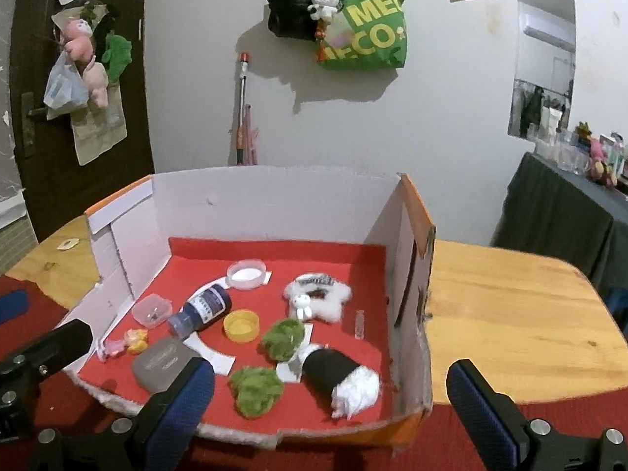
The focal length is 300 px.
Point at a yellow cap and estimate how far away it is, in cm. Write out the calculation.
Pixel: (242, 325)
Edge pixels: (222, 326), (260, 326)
Size in the image = 260 - 222 = 38 px
Real size ~ 3.2 cm
Distance = focal length * real size / size in the image = 300 * 3.2 / 38 = 25.3 cm
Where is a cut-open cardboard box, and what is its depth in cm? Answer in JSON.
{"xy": [271, 204], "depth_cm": 30.3}
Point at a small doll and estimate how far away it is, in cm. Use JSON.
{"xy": [128, 343], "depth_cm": 20.8}
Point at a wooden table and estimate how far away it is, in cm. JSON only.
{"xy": [518, 318], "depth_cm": 27.2}
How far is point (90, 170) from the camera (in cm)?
99.2
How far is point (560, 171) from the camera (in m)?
0.793
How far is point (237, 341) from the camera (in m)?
0.238
